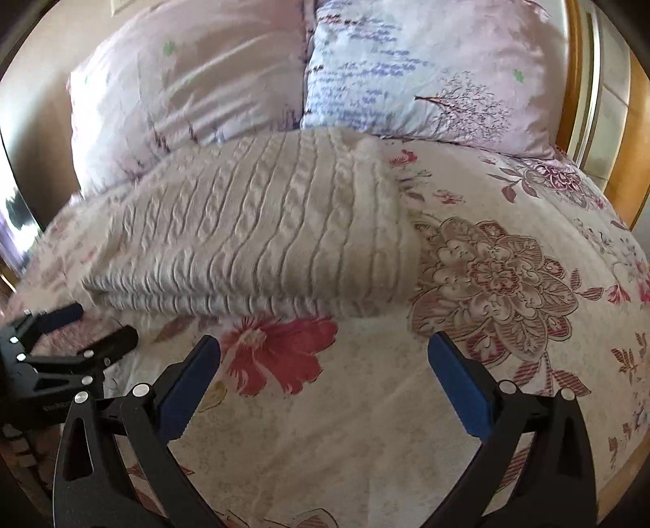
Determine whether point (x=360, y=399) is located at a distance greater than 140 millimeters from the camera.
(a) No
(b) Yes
(a)
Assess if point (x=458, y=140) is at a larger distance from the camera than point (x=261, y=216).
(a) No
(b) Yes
(b)
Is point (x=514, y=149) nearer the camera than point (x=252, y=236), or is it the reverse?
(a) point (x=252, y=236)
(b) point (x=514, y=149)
(a)
